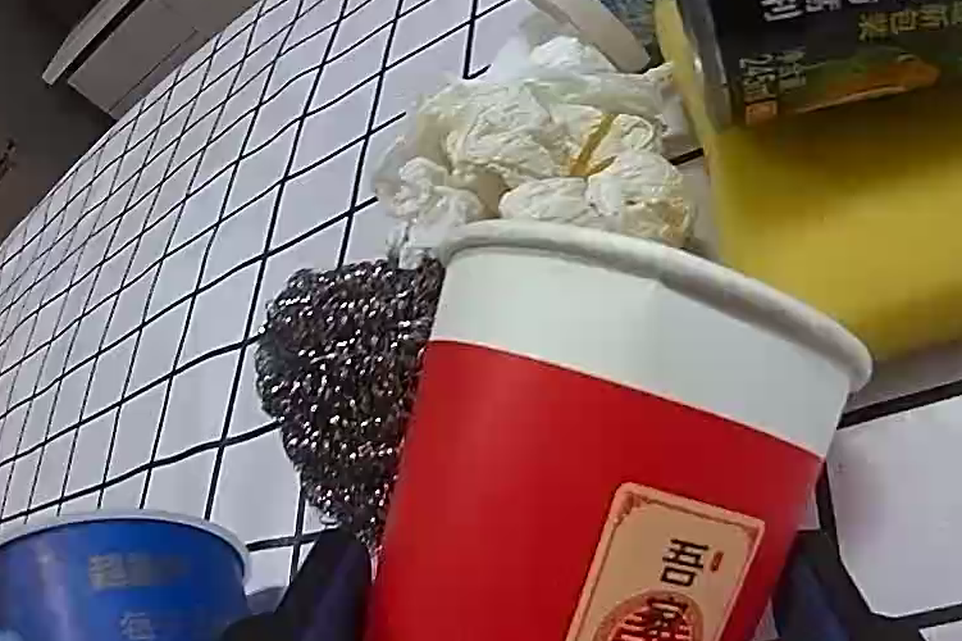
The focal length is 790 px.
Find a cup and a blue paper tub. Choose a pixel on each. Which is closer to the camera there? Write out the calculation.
Cup: at (627, 409), depth ≈ 8.8 cm
Blue paper tub: at (64, 600), depth ≈ 13.1 cm
Comparison: 8.8 < 13.1
Answer: cup
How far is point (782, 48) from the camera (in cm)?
10.8
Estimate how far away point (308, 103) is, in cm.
33.3
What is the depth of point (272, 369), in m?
0.157
